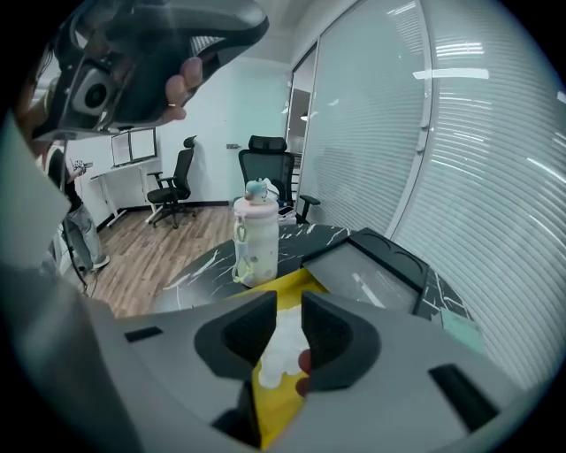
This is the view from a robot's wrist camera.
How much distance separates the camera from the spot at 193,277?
About 23.8cm
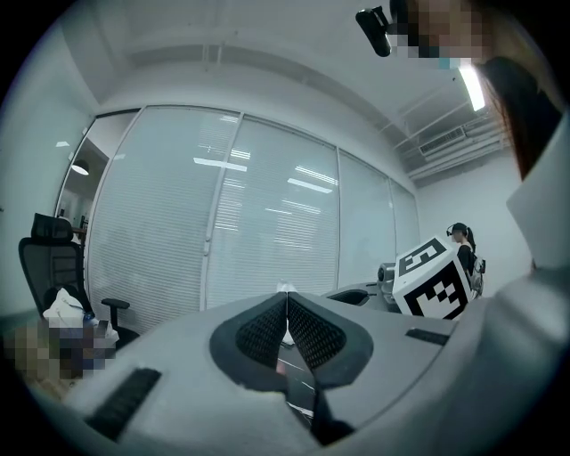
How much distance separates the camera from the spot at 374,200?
About 144.4cm
